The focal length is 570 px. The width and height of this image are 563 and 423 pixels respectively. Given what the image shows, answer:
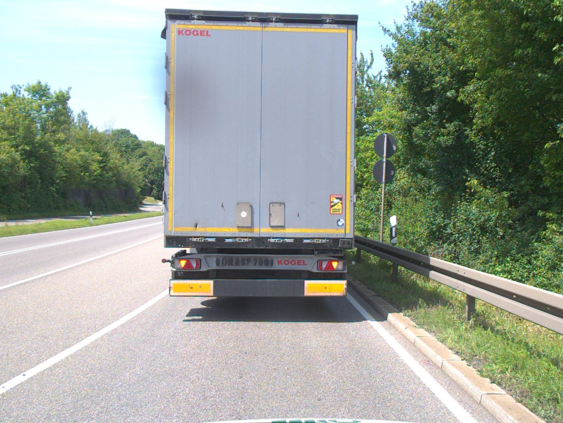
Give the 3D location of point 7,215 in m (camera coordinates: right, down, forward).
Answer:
(-23.01, 0.31, 47.95)

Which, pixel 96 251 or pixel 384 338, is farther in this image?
pixel 96 251

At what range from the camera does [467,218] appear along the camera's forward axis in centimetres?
1417

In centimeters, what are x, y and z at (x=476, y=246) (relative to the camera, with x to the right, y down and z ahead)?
(466, 79, 1355)

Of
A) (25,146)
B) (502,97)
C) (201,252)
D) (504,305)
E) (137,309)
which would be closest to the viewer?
(504,305)

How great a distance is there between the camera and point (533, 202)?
1144cm

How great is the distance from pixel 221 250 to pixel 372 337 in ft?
8.30

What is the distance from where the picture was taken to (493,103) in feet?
39.9

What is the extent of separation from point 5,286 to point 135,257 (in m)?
6.16

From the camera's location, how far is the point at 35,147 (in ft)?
176

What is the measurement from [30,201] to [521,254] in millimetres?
50741

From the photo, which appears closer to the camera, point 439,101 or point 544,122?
point 544,122

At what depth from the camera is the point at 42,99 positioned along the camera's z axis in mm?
65207

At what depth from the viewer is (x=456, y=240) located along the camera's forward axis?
49.3 ft

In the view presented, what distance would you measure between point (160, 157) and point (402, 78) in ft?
30.7

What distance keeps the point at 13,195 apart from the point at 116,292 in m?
44.3

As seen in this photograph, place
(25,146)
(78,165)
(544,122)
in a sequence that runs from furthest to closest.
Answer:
(78,165), (25,146), (544,122)

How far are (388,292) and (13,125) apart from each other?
165 ft

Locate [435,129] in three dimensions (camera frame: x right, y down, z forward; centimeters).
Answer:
(389, -196, 1427)

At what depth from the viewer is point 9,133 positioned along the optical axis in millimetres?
53226

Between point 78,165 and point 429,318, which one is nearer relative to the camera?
point 429,318

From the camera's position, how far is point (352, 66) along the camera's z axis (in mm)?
7527

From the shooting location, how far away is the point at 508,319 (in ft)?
22.8
